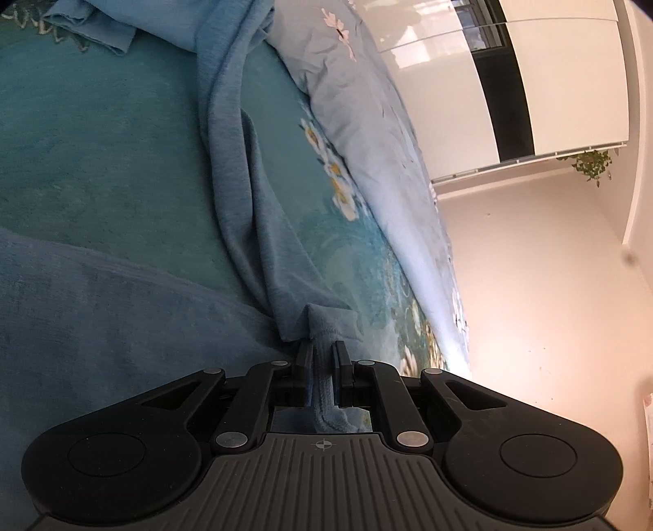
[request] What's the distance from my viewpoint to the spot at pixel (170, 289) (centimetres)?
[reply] 14.8 centimetres.
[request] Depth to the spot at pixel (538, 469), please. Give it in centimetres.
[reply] 4.2 centimetres.
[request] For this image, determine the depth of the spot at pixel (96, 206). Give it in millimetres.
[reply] 114 millimetres.
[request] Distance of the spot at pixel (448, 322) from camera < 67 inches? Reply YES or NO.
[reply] YES.
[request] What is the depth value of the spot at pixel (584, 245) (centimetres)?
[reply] 213.5 centimetres.
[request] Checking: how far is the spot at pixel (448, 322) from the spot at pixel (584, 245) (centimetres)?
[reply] 261.3 centimetres.
